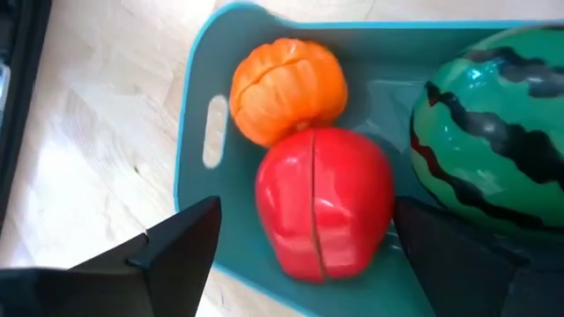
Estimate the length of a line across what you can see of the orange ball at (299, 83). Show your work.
True size ~ 4.9 cm
Edge pixels: (230, 108), (341, 69)
Apparent size = sqrt((341 - 230)**2 + (108 - 69)**2) = 118 px
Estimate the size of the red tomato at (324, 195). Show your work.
True size ~ 5.5 cm
Edge pixels: (319, 129), (331, 278)
Apparent size = sqrt((331 - 319)**2 + (278 - 129)**2) = 149 px
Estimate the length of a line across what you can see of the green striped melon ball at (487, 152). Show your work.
True size ~ 4.9 cm
Edge pixels: (487, 39), (487, 225)
Apparent size = 225 - 39 = 186 px
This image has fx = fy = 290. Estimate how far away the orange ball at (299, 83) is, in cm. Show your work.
Distance from the camera = focal length * true size / apparent size = 290 * 4.9 / 118 = 12.0 cm
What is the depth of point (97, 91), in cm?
26.1
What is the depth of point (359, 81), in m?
0.140
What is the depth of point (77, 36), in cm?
27.3
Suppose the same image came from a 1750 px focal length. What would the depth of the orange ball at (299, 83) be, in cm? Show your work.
Distance from the camera = focal length * true size / apparent size = 1750 * 4.9 / 118 = 72.7 cm
